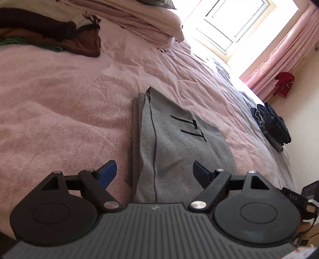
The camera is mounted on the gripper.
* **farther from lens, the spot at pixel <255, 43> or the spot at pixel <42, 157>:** the spot at pixel <255, 43>
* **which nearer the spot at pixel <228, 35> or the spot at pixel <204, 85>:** the spot at pixel <204, 85>
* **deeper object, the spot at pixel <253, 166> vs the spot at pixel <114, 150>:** the spot at pixel <253, 166>
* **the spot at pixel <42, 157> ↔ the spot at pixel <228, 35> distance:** 119.9 inches
